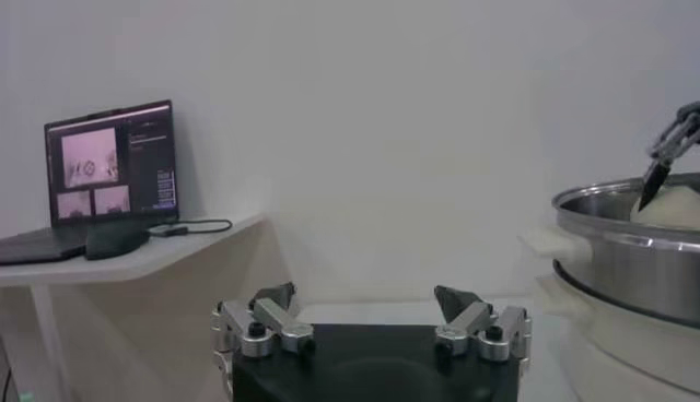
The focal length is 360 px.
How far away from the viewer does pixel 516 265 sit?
64.9cm

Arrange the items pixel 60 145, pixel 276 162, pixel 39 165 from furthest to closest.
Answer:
pixel 39 165 → pixel 60 145 → pixel 276 162

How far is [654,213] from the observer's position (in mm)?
396

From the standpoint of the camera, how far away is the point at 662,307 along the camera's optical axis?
26.5 centimetres

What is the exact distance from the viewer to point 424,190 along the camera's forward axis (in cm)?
67.6

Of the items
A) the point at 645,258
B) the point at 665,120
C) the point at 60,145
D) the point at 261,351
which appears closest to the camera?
the point at 261,351

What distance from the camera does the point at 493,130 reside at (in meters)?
0.634

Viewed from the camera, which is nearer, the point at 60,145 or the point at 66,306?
the point at 60,145

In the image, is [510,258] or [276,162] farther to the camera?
[276,162]

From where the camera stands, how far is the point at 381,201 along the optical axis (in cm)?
70.0

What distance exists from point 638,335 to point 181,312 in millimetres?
869

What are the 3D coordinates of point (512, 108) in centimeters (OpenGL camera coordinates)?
(27.9, 16.3, -62.2)

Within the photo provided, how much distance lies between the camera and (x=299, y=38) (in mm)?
707

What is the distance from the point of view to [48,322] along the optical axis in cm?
97.3

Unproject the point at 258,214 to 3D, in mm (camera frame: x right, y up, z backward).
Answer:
(-195, -25, -756)

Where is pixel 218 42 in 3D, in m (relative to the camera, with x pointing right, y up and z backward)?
(-0.281, 0.337, -0.751)

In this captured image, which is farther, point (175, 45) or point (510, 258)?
point (175, 45)

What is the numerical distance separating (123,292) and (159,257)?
54.6cm

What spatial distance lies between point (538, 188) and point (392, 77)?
0.330 meters

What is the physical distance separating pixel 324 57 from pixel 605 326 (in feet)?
2.015

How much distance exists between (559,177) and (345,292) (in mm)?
453

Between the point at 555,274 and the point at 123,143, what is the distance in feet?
2.812

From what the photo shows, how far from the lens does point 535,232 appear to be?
37.7 cm
